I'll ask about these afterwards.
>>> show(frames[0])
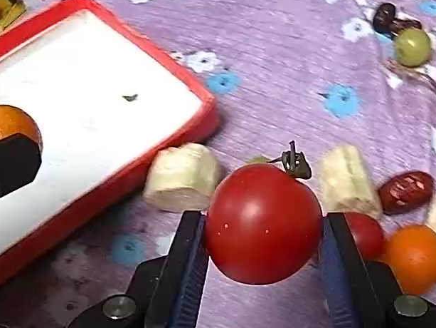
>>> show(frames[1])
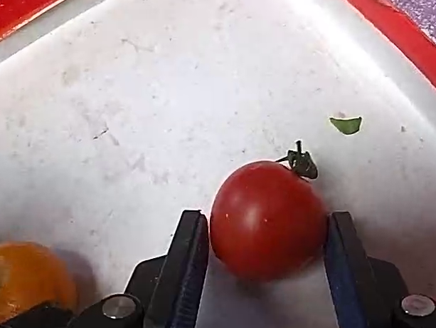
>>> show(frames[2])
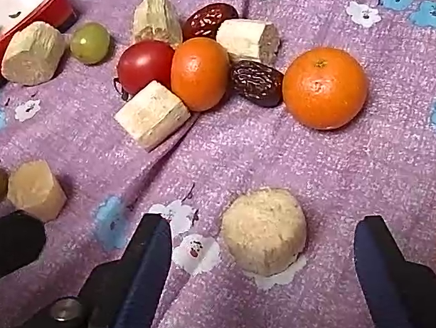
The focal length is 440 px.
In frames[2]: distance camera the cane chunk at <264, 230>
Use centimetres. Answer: 14.7cm.
